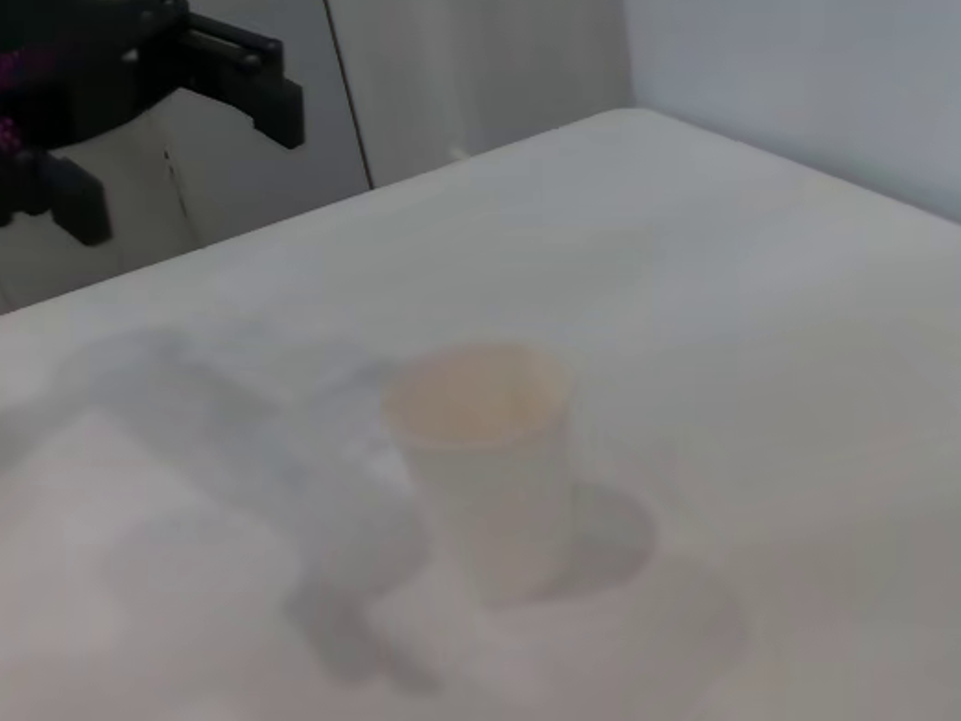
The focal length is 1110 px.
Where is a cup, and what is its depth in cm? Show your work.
Pixel: (476, 415)
Edges: (479, 345), (479, 596)
Apparent span = 596 - 345 = 251 px
Real span ≈ 9.7 cm
Depth = focal length * real span / apparent span = 1110 * 9.7 / 251 = 42.9 cm
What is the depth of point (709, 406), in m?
0.524
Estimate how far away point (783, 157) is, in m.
0.769
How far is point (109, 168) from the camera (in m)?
1.978
